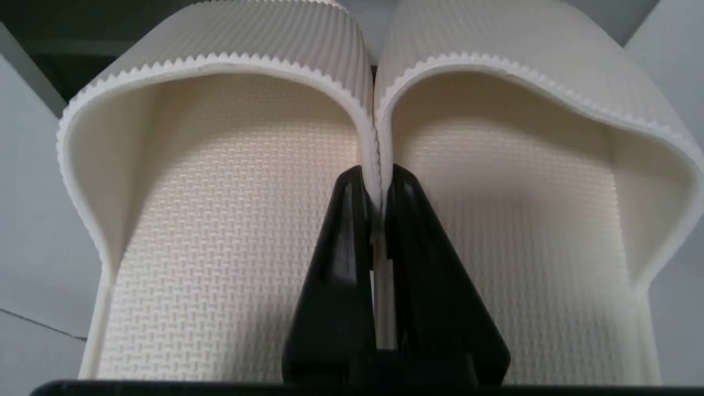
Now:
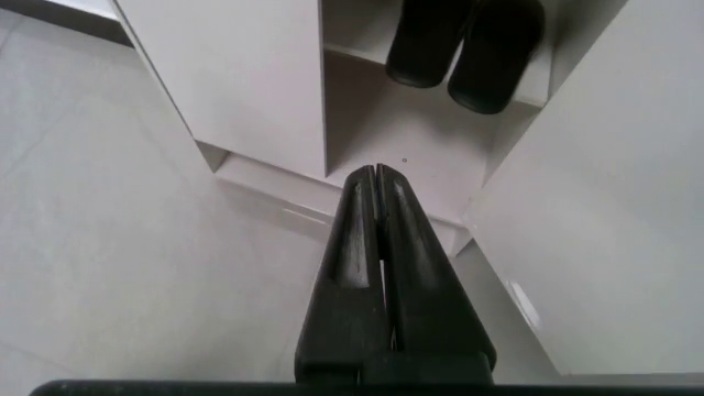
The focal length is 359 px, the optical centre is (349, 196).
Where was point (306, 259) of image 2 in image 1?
out of view
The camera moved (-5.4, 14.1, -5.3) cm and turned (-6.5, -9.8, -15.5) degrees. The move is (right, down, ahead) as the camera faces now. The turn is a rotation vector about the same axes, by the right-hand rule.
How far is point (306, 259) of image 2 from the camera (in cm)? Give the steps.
In image 1: out of view, so can't triangulate
Estimated depth ≈ 68.6 cm
